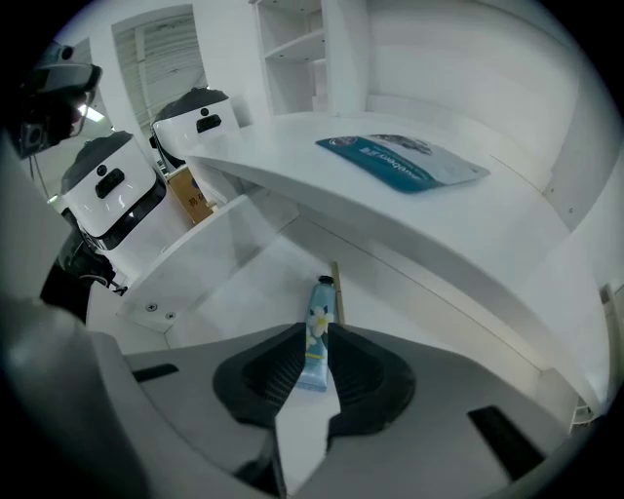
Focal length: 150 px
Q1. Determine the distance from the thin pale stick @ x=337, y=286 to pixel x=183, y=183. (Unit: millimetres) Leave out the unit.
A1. 816

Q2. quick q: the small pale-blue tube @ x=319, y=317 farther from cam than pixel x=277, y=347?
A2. yep

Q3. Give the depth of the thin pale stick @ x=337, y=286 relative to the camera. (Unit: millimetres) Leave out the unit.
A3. 167

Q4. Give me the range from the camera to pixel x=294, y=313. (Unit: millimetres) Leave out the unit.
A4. 155

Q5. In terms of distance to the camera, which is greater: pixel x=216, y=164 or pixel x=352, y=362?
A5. pixel x=216, y=164

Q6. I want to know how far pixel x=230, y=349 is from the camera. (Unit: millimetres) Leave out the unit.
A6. 62

